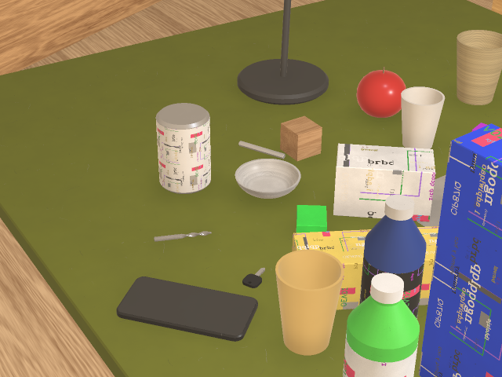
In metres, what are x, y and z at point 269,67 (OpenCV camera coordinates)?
(0.033, -0.213, 1.589)

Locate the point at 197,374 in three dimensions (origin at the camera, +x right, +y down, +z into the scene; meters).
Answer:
(-0.057, 0.198, 0.961)

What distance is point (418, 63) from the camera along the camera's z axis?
1653 mm

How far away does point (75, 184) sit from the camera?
1287mm

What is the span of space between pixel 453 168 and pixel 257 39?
98.0 centimetres

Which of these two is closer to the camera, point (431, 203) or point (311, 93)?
point (431, 203)

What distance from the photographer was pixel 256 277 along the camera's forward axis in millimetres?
1099

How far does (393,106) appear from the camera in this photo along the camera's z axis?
1428 mm

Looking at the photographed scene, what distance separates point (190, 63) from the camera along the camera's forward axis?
1.649 meters

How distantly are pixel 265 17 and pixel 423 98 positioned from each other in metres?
0.562

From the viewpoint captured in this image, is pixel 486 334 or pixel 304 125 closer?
pixel 486 334

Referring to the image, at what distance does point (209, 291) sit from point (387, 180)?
0.289m

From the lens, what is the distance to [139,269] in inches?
44.05

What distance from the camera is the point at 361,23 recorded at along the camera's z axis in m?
1.819

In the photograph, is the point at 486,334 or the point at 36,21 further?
the point at 36,21

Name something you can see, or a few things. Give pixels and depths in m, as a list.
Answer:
- box [383,179]: 1.182 m
- bowl [267,177]: 1.297 m

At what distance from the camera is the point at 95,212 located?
1227 mm

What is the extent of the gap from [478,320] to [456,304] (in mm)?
28
